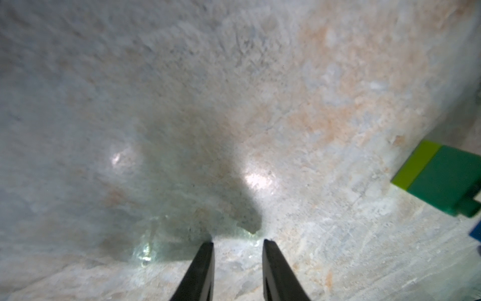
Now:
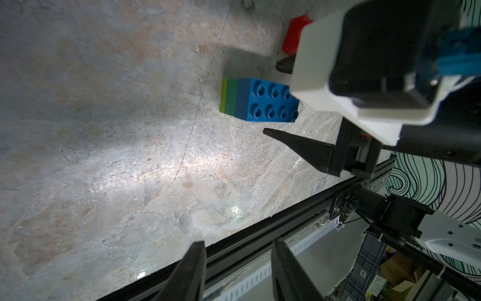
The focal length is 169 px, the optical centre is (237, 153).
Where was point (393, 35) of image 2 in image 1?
moved
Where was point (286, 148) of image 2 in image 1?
[409, 266]
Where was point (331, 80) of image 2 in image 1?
moved
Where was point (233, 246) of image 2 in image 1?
out of view
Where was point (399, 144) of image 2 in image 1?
moved
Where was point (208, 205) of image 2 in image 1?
out of view
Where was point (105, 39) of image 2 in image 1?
[305, 112]
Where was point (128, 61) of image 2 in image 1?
[312, 141]
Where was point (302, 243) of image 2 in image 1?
out of view
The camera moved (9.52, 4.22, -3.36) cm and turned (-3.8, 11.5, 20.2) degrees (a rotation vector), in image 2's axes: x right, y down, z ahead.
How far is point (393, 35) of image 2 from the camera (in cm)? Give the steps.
In image 1: it moved, so can't triangulate
Depth by eye ≈ 6.2 cm
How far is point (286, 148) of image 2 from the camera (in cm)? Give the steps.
In image 1: (409, 266)
Lens distortion: small, but non-square pixels can throw off triangulation
Depth by eye ≈ 25.4 cm
